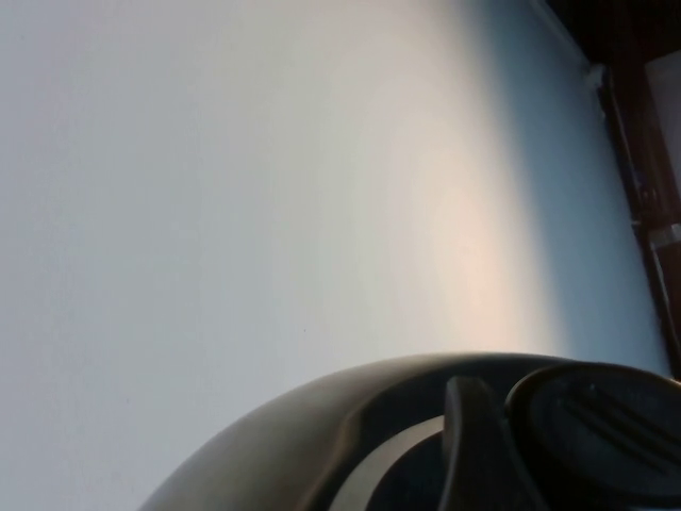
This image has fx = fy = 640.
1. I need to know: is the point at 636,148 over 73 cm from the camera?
yes
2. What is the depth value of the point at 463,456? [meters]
Depth: 0.084 m.
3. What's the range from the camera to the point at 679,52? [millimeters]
Somewhere near 1360 mm.
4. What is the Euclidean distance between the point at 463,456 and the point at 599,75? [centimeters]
About 147.0 cm, straight-line.
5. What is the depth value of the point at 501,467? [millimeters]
Maybe 82 mm.
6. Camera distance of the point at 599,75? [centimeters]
Around 138.1 cm.
